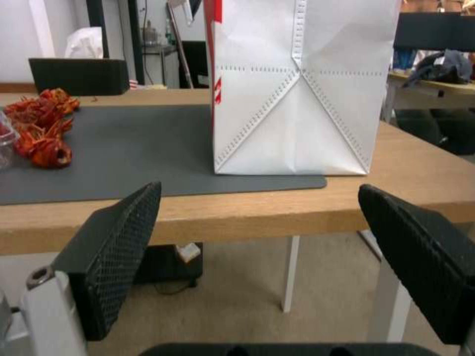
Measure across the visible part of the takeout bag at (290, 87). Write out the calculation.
Real span ≈ 20.1 cm
Endpoints: (211, 87), (385, 87)
Apparent span = 385 − 211 = 174 px
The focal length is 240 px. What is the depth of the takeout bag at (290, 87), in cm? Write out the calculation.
Distance from the camera = focal length × real span / apparent span = 240 × 20.1 / 174 = 27.7 cm
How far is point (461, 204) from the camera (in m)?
0.274
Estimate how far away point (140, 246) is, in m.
0.096
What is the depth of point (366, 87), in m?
0.278
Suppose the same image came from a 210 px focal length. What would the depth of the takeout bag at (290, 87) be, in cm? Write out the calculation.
Distance from the camera = focal length × real span / apparent span = 210 × 20.1 / 174 = 24.3 cm
